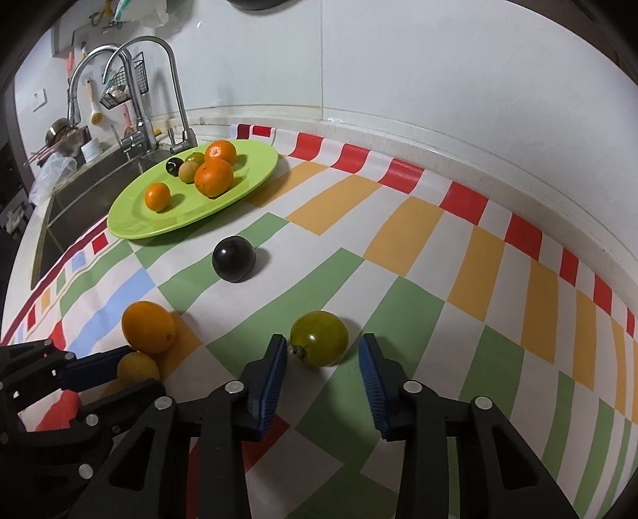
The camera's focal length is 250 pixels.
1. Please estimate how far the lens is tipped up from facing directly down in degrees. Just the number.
44
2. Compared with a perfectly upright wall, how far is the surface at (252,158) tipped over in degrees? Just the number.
72
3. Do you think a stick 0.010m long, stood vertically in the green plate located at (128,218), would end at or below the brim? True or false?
true
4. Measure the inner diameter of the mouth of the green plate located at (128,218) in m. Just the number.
0.196
